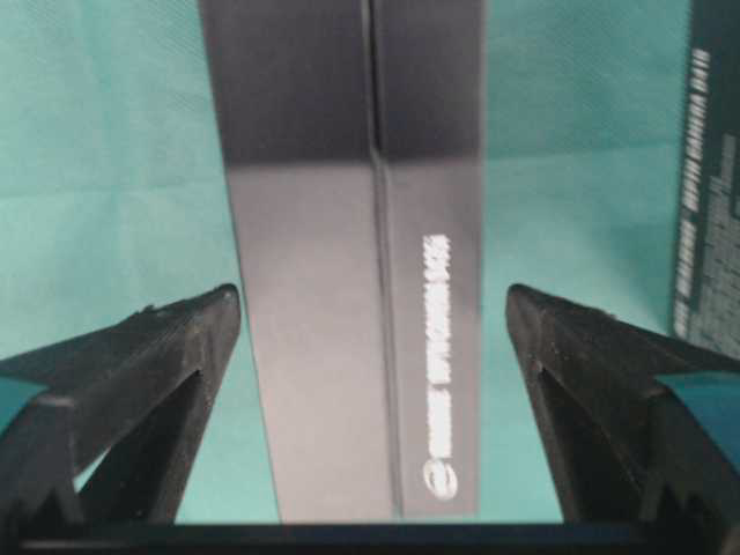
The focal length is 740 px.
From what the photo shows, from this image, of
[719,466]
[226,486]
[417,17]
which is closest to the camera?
[719,466]

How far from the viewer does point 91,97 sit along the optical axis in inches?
8.82

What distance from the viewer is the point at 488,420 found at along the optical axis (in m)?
0.294

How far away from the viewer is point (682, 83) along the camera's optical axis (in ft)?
0.766

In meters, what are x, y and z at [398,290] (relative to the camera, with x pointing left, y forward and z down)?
(-0.009, 0.160, 0.004)

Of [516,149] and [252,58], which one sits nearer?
[252,58]

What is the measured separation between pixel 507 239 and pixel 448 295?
0.103 meters

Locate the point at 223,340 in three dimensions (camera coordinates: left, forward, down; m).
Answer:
(0.030, 0.166, 0.016)

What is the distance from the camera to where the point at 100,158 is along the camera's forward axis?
0.764 feet

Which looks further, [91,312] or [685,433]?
[91,312]

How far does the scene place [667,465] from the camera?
9.5 cm

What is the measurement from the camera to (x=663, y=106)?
0.777ft

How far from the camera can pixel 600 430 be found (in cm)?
13.2

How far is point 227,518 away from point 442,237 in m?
0.203

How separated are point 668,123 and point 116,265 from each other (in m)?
0.190

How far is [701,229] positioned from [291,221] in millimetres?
156

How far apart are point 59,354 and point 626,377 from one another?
0.281 feet

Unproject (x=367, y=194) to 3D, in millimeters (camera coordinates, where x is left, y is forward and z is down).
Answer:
(-2, 149, -16)

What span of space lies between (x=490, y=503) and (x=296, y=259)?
0.657 ft

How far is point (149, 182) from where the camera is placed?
23.7 cm

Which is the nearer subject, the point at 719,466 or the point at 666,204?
the point at 719,466

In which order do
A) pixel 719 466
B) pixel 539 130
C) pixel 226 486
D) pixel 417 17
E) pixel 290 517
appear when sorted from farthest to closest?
pixel 226 486 > pixel 539 130 > pixel 290 517 > pixel 417 17 > pixel 719 466

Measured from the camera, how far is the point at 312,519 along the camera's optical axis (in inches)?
7.40
